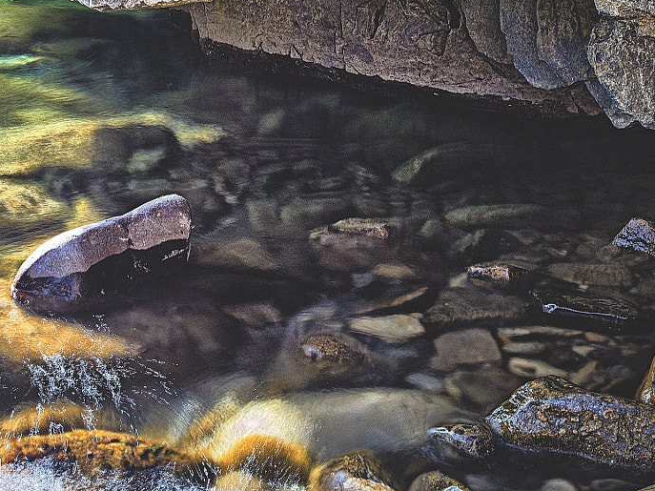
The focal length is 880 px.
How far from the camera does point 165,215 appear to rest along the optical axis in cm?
564

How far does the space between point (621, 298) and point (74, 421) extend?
3.22 m

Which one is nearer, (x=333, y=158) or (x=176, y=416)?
(x=176, y=416)

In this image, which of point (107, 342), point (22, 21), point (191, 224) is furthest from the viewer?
point (22, 21)

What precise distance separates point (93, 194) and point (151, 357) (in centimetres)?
224

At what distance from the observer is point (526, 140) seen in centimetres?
760

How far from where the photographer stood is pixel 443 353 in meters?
4.94

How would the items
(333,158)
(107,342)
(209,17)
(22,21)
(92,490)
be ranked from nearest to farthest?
(92,490)
(107,342)
(333,158)
(209,17)
(22,21)

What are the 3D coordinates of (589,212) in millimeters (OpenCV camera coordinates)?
(1909, -252, 6451)

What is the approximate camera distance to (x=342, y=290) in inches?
219

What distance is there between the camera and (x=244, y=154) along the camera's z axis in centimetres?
751

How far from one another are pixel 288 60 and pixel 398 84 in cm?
126

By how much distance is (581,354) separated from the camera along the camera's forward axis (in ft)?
16.2

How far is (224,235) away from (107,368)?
169 cm

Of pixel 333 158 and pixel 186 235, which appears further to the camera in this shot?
pixel 333 158

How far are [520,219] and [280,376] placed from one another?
8.03ft

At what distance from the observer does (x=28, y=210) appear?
20.9 feet

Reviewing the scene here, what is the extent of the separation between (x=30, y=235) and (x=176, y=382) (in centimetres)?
196

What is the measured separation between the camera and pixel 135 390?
461 cm

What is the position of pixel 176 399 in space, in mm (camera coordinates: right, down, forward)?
(-785, 795, 4591)

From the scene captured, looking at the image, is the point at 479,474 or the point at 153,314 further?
the point at 153,314

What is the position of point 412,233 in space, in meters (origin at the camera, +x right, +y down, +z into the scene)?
(0.59, -0.09, 6.20)

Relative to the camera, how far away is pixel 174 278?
561cm
